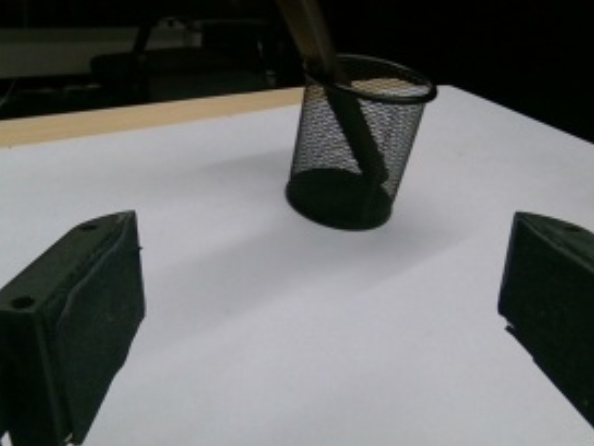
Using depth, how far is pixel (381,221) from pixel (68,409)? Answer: I'd say 29.6cm.
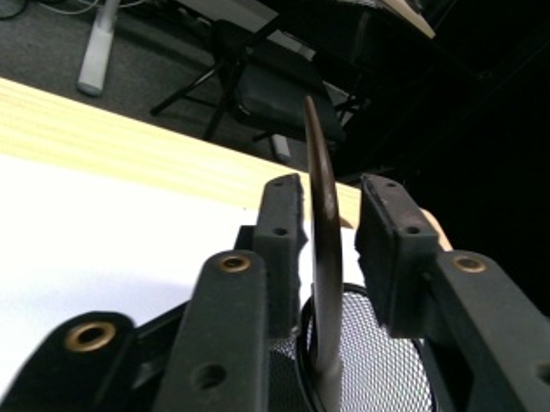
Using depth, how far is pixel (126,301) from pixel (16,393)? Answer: I'd say 20.0cm.
